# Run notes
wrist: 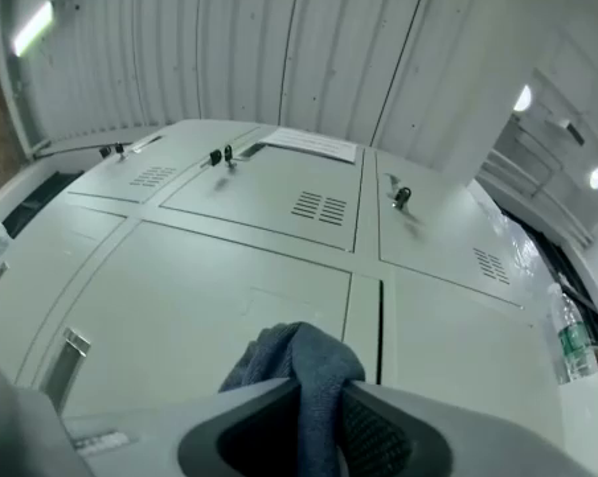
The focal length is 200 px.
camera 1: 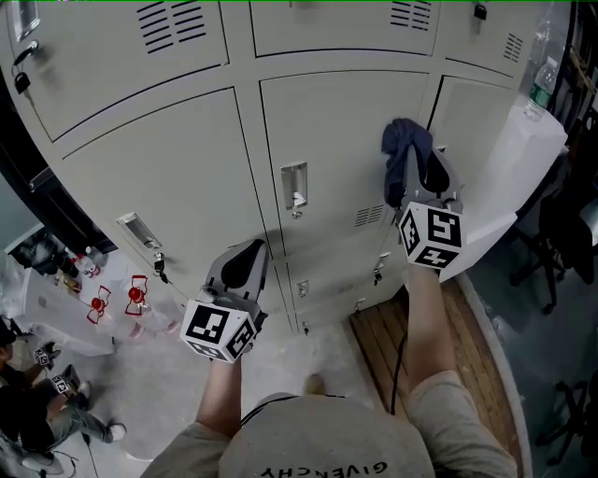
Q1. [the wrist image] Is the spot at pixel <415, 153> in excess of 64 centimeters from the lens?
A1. Yes.

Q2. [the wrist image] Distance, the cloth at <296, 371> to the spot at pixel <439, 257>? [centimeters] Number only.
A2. 24.5

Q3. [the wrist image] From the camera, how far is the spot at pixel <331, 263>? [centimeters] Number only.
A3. 20.4

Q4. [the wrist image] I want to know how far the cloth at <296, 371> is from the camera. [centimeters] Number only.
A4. 9.4

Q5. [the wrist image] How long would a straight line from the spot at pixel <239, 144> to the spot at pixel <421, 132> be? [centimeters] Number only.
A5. 147.7

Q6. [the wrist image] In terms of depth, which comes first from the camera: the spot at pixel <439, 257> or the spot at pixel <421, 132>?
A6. spot at pixel <439, 257>

